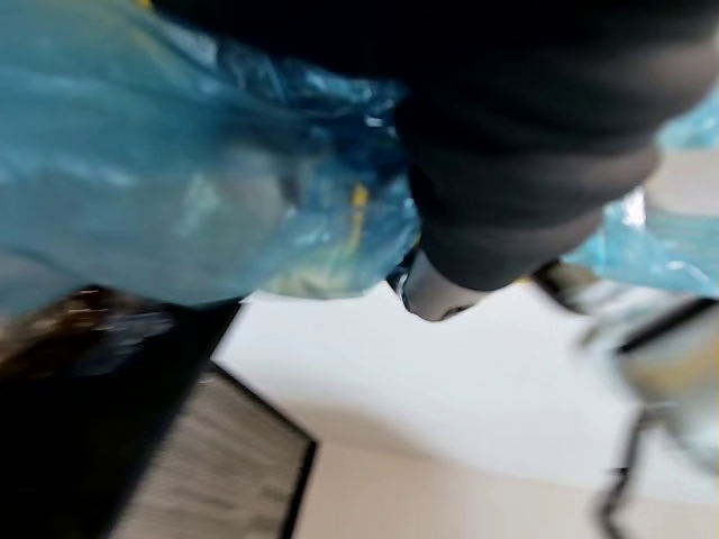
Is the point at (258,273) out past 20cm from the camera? No
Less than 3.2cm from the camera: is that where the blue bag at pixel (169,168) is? No
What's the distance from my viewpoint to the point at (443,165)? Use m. About 0.062m from the camera.
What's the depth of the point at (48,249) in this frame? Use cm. 8.0cm or so.
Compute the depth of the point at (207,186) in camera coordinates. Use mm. Somewhere near 79mm.
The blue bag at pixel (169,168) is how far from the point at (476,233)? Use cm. 6.9cm
